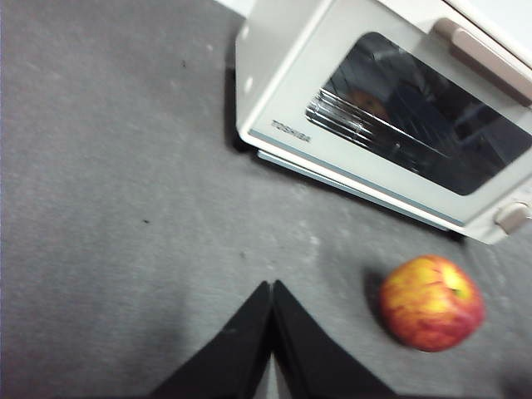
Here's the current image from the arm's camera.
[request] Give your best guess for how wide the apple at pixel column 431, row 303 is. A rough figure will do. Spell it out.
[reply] seventy-nine millimetres
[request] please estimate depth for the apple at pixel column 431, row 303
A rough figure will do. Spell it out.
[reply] two hundred eighty-three millimetres
